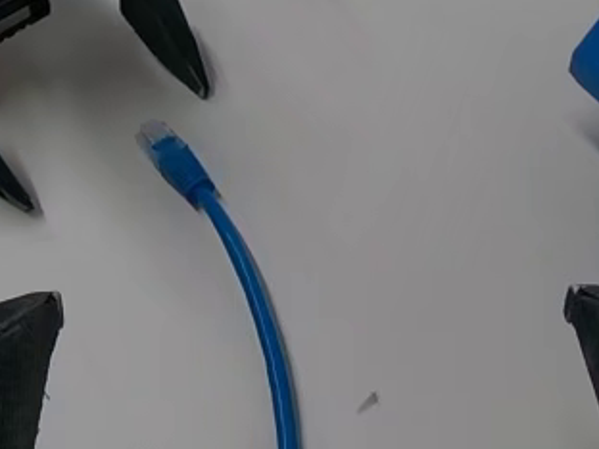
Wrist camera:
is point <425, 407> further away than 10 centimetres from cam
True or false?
true
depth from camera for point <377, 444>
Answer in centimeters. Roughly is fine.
around 20 centimetres
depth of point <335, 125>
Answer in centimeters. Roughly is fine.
around 27 centimetres
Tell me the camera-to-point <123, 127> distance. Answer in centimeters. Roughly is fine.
around 28 centimetres
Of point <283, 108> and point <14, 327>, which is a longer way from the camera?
point <283, 108>
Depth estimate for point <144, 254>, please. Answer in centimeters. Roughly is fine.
around 25 centimetres
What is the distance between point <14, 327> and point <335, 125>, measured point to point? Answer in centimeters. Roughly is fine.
around 20 centimetres
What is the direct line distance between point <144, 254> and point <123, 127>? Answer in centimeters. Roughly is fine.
around 6 centimetres
